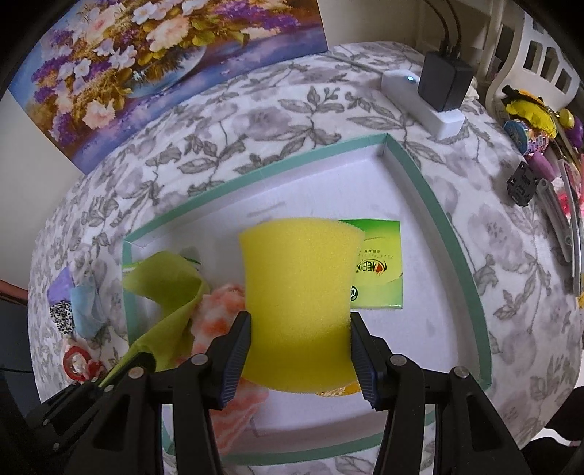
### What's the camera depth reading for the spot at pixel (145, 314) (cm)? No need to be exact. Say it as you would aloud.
Twenty centimetres.

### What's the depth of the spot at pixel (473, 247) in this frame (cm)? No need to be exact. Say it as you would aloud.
Sixteen centimetres.

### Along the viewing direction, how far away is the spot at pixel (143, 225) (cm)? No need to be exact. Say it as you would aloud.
Nineteen centimetres.

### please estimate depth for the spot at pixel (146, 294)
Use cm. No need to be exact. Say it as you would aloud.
Sixteen centimetres.

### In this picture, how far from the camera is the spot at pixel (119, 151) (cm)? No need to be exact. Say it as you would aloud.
Thirty-one centimetres.

